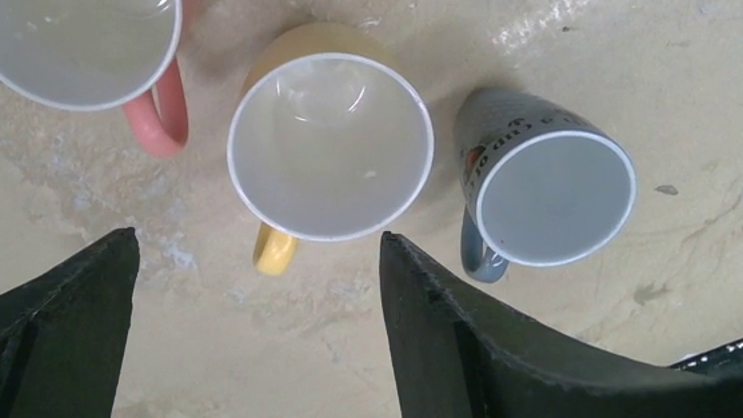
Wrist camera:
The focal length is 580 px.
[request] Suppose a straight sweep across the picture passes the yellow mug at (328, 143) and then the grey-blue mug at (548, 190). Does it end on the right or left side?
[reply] right
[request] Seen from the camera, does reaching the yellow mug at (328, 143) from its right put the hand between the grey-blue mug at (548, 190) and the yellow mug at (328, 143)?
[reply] yes
